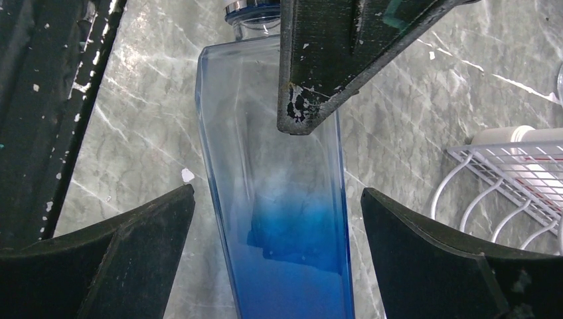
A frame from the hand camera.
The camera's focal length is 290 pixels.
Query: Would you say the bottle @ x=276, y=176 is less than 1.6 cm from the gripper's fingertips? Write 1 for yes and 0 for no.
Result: 0
